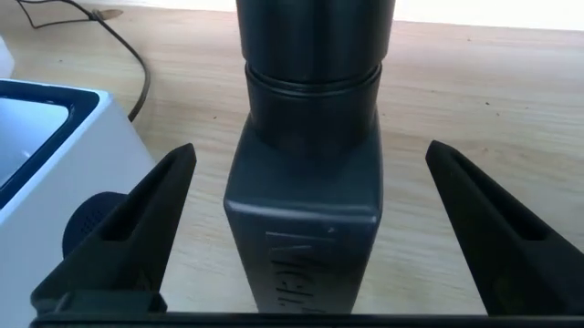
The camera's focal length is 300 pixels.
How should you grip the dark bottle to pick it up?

Gently, by its flat sides

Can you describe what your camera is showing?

A dark bottle with a black cap and a square body is between two black gripper fingers over a light wooden surface, with part of a white object and a black cable at the left.

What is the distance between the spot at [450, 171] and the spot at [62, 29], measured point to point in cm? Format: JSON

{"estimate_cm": 51.8}

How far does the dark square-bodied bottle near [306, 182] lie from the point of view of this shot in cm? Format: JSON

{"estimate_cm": 6.6}

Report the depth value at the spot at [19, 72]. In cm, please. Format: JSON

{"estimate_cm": 32.8}

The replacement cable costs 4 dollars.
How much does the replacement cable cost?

4 dollars

